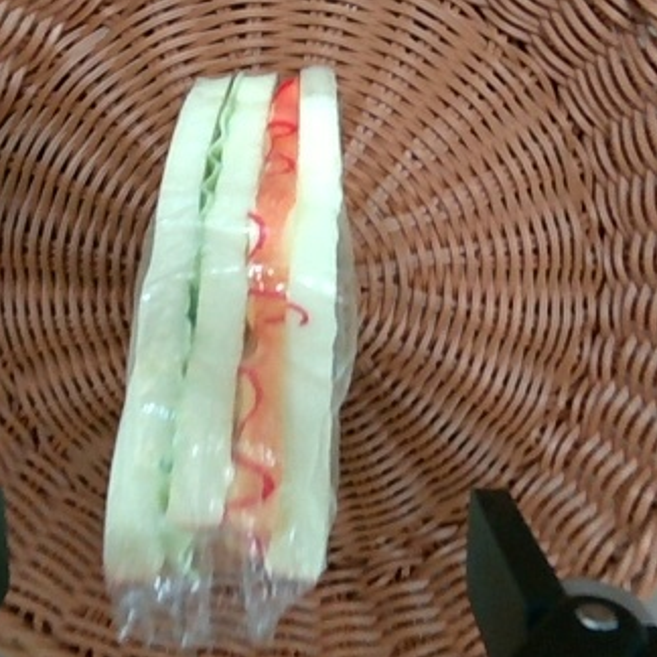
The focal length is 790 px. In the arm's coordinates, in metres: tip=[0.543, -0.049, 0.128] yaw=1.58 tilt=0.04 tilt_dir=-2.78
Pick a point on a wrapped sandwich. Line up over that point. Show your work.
Wrapped sandwich: at (238, 363)
Where the gripper would land: (245, 492)
Offset right in the image ≈ -0.002 m
Offset up in the image ≈ 0.023 m
Image right, in the arm's axes = (cos(yaw), sin(yaw)) = (cos(1.58), sin(1.58)) = (-0.009, 1.000)
Image up, in the arm's axes = (-sin(yaw), cos(yaw)) = (-1.000, -0.009)
Move = offset right × image right + offset up × image up = -0.002 × (-0.009, 1.000) + 0.023 × (-1.000, -0.009) = (-0.023, -0.002) m
Target = tip + move = (0.543, -0.049) + (-0.023, -0.002) = (0.520, -0.051) m
Length of the move = √((-0.023)² + (-0.002)²) = 0.023 m
Lined up to begin with (within 0.02 m)? 0.023 ≥ 0.02, so no
